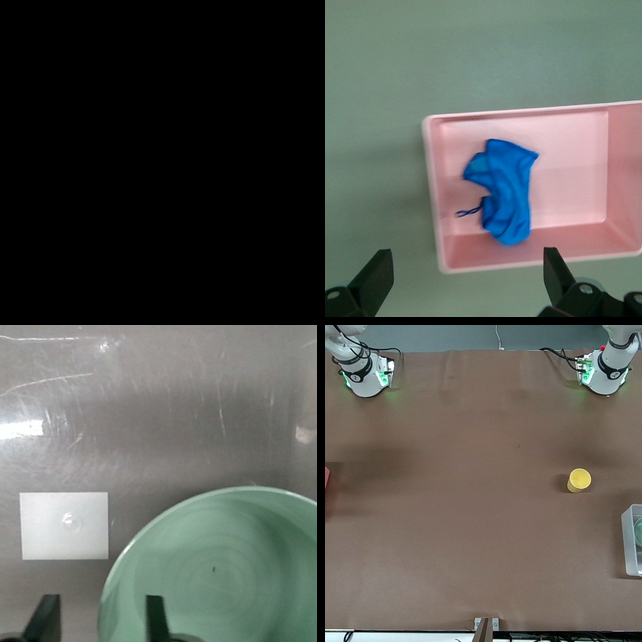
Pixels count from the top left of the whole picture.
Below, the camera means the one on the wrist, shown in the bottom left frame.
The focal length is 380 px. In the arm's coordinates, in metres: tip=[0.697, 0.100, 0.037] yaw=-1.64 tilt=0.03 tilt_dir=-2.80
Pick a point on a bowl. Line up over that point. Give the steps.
Bowl: at (250, 603)
Spot straight below the gripper: (101, 630)
Gap right in the picture ≈ 0.079 m
Gap up in the picture ≈ -0.008 m, ignoring height (the point only appears above the landing spot because of the viewpoint)
Picture right, in the arm's axes = (cos(yaw), sin(yaw)) = (cos(-1.64), sin(-1.64)) = (-0.069, -0.998)
Picture up, in the arm's axes = (-sin(yaw), cos(yaw)) = (0.998, -0.069)
Move = gap right × picture right + gap up × picture up = 0.079 × (-0.069, -0.998) + (-0.008) × (0.998, -0.069) = (-0.013, -0.078) m
New position = tip + move = (0.697, 0.100) + (-0.013, -0.078) = (0.684, 0.022) m
Length of the move = √((-0.013)² + (-0.078)²) = 0.079 m
Lined up already (within 0.02 m)? 0.079 ≥ 0.02, so no
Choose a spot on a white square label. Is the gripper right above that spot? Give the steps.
White square label: at (65, 526)
Spot straight below the gripper: (101, 630)
Gap right in the picture ≈ -0.021 m
Gap up in the picture ≈ 0.038 m
Picture right, in the arm's axes = (cos(yaw), sin(yaw)) = (cos(-1.64), sin(-1.64)) = (-0.069, -0.998)
Picture up, in the arm's axes = (-sin(yaw), cos(yaw)) = (0.998, -0.069)
Move = gap right × picture right + gap up × picture up = -0.021 × (-0.069, -0.998) + 0.038 × (0.998, -0.069) = (0.039, 0.018) m
New position = tip + move = (0.697, 0.100) + (0.039, 0.018) = (0.736, 0.118) m
Length of the move = √(0.039² + 0.018²) = 0.043 m
Lined up (within 0.02 m)? 0.043 ≥ 0.02, so no
